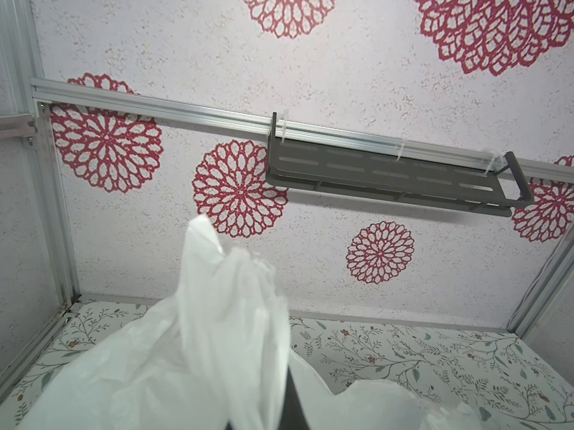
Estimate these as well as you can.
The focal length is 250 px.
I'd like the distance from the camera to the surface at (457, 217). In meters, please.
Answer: 0.629 m
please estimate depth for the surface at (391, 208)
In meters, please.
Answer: 0.600 m
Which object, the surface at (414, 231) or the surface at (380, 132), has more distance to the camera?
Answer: the surface at (414, 231)
